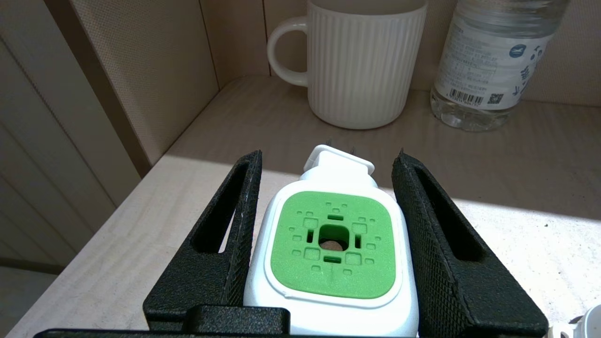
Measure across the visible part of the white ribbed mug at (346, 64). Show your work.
Actual size ≈ 11.6 cm
Endpoints: (270, 64), (414, 64)
Apparent size = 414 − 270 = 144 px
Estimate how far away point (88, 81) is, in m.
0.188
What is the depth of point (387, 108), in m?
0.252
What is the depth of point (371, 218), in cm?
9.0
